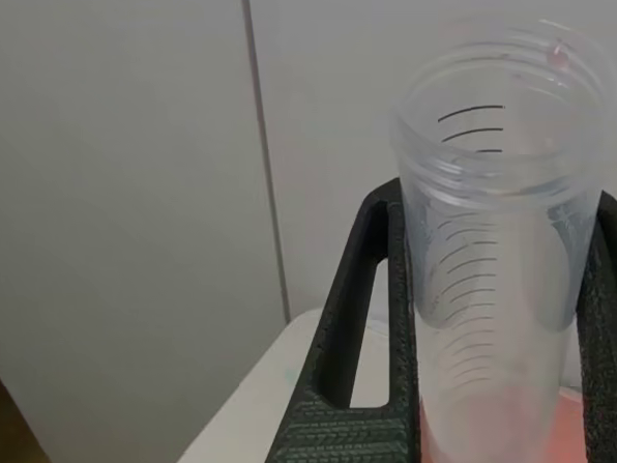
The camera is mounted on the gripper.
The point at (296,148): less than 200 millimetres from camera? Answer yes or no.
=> No
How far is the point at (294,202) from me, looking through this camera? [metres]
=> 0.382
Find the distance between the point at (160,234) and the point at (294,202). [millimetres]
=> 123
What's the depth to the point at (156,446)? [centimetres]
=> 73.7
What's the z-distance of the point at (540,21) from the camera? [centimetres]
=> 24.4
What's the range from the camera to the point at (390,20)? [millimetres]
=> 278
